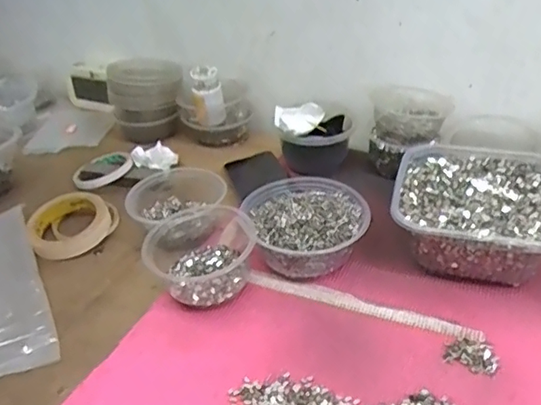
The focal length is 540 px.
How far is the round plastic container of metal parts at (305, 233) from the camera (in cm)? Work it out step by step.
Endpoints: (239, 208), (370, 208)
Actual size ≈ 14.5 cm
Apparent size = 370 − 239 = 131 px
Depth = focal length × actual size / apparent size = 540 × 14.5 / 131 = 59.8 cm
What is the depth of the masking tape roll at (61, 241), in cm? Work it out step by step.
Endpoints: (26, 225), (111, 225)
Actual size ≈ 10.7 cm
Apparent size = 111 − 26 = 85 px
Depth = focal length × actual size / apparent size = 540 × 10.7 / 85 = 68.0 cm
